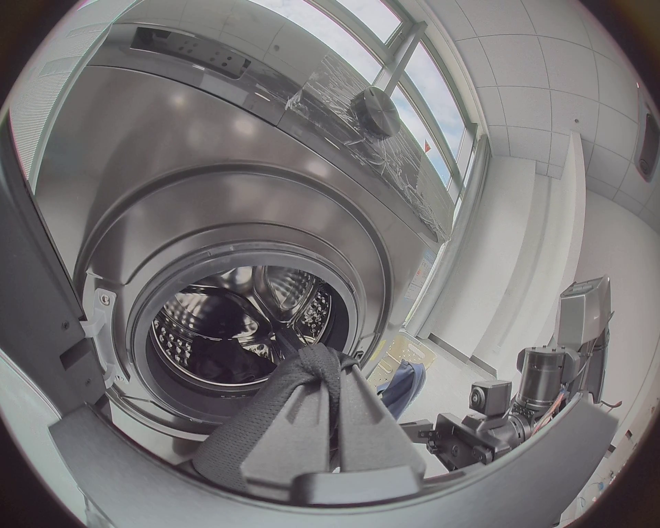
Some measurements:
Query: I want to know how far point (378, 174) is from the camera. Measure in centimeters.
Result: 18.9 cm.
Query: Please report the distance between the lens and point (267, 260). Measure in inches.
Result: Somewhere near 6.5 in.
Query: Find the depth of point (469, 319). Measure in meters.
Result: The depth is 1.796 m.
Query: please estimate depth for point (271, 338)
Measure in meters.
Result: Its depth is about 0.564 m.
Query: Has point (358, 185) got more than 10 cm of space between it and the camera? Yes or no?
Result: Yes
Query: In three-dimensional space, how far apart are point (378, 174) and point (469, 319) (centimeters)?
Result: Just about 244.8 cm.
